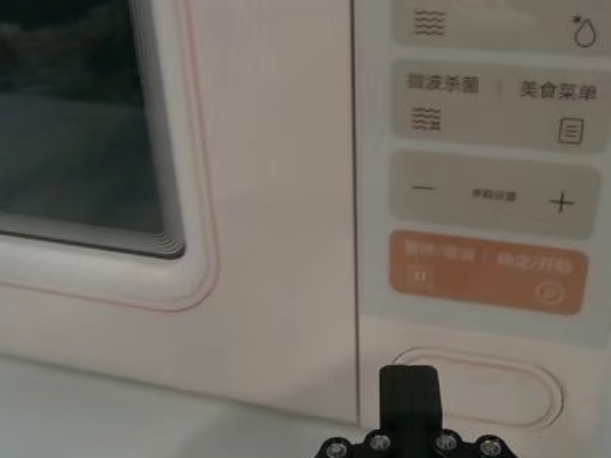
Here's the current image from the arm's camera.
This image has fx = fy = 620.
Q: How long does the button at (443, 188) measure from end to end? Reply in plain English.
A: At its longest, the button at (443, 188) measures roughly 6 centimeters.
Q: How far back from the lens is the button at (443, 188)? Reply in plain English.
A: The camera sees the button at (443, 188) at a depth of 18 centimeters.
